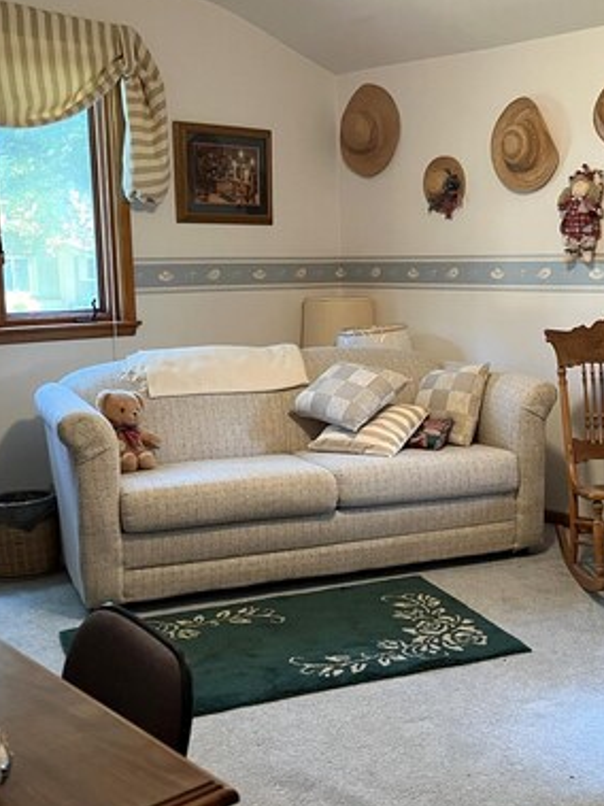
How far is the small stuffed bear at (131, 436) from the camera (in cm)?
382.2
